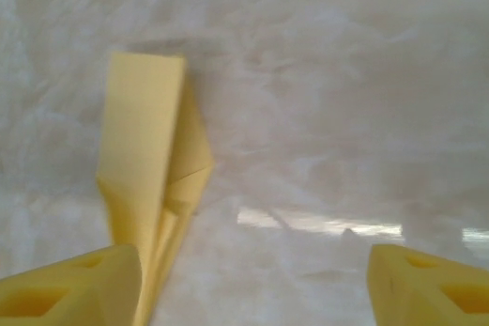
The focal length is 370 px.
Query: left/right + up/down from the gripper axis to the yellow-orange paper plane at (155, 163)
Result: Left: 0.061 m, down: 0.051 m
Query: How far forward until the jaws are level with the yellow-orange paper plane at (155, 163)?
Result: 0.128 m
